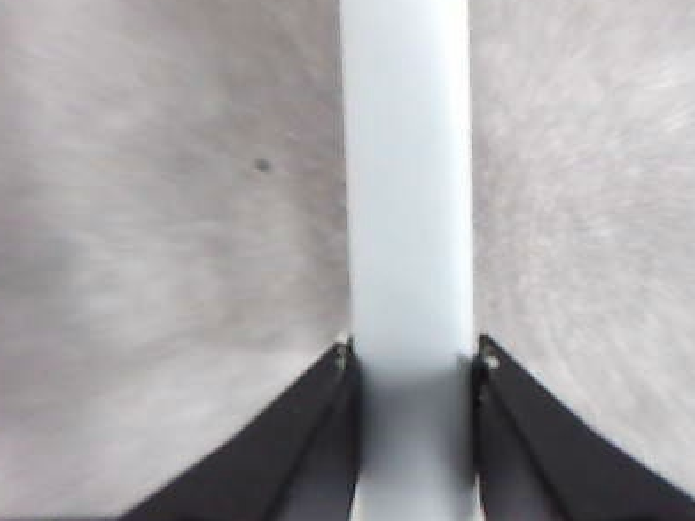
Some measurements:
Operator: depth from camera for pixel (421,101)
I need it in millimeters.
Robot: about 112 millimeters
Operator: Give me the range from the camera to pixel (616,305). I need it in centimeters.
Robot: about 22.1 centimeters
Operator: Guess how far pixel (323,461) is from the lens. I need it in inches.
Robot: about 4.1 inches
